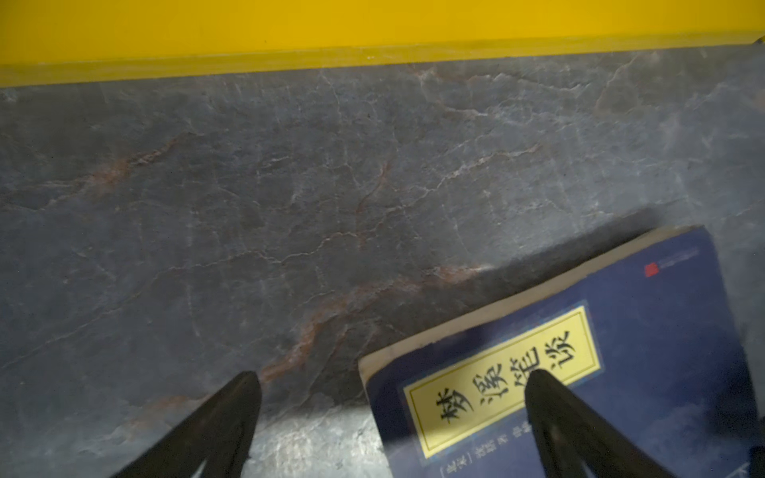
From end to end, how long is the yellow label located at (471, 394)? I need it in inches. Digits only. 3.7
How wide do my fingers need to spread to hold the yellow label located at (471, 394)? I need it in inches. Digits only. 1.2
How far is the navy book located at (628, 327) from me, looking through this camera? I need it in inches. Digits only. 5.2
